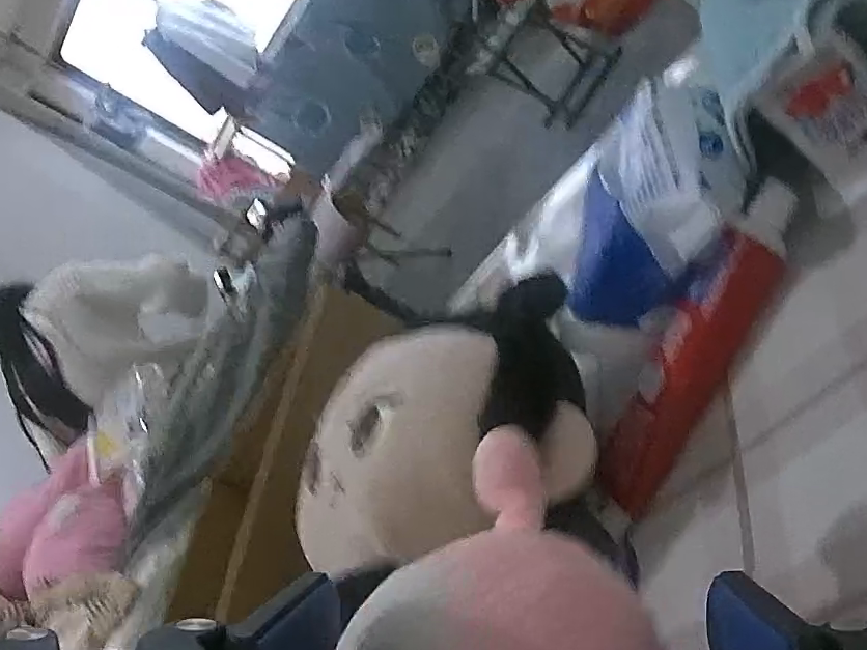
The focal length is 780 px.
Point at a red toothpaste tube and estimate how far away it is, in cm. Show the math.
Position in the image: (727, 298)
Edges: (609, 498), (789, 190)
Apparent size = √((789 - 609)² + (498 - 190)²) = 357 px
True size ≈ 14.1 cm
Depth = focal length · true size / apparent size = 780 · 14.1 / 357 = 30.8 cm
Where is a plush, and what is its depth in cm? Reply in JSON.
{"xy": [387, 467], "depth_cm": 28.0}
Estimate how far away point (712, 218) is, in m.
0.27
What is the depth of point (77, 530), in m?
1.15
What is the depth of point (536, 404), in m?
0.28
